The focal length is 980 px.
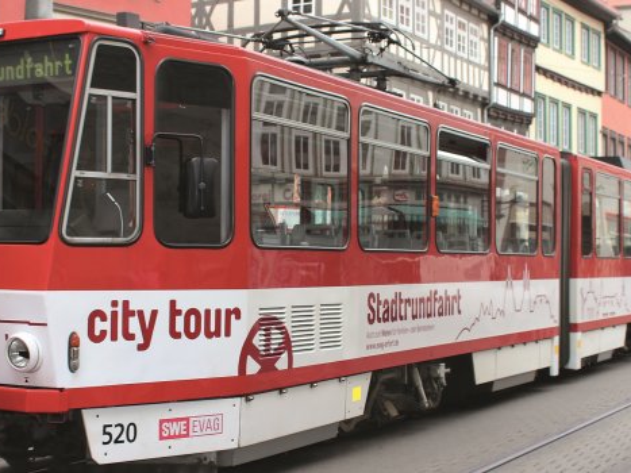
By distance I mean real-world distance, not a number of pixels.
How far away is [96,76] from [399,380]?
4.37 metres

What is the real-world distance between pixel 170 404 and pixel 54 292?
3.55 feet

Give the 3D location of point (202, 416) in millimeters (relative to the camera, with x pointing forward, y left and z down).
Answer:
(6212, 720, 1144)

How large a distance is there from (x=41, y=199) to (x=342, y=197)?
259 cm

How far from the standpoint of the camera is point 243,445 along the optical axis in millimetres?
6437

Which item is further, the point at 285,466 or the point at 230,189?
the point at 285,466

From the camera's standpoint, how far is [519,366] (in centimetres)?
1123

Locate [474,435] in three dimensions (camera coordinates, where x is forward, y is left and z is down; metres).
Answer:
(9.31, -1.49, 1.87)

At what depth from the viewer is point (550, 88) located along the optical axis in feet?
134

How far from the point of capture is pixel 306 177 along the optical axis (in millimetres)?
7183

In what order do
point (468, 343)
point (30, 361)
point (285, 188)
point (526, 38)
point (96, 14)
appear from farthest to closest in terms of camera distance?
point (526, 38), point (96, 14), point (468, 343), point (285, 188), point (30, 361)

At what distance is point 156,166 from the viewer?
601 centimetres

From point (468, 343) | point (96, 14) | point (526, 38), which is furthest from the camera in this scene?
point (526, 38)

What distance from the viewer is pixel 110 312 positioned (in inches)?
228

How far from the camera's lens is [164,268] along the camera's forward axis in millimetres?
6039

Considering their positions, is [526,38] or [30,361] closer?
[30,361]

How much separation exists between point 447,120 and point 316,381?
11.2 feet

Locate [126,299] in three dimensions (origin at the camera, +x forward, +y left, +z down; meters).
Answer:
(5.85, 1.13, 0.38)

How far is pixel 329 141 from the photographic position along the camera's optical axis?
745cm

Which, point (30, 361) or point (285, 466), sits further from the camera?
point (285, 466)

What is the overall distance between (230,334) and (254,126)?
141 centimetres

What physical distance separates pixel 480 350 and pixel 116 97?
552 cm

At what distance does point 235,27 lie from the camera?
26266 millimetres
